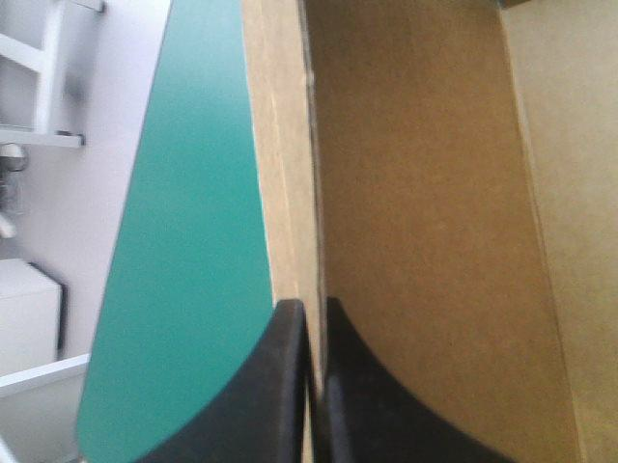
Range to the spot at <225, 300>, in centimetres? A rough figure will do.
42 cm
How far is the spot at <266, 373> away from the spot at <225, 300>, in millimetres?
347 mm
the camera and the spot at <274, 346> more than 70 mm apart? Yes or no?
yes
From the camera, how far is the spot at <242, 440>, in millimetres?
63 mm
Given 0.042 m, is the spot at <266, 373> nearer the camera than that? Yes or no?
no
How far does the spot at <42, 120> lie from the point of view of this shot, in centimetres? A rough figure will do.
203 cm
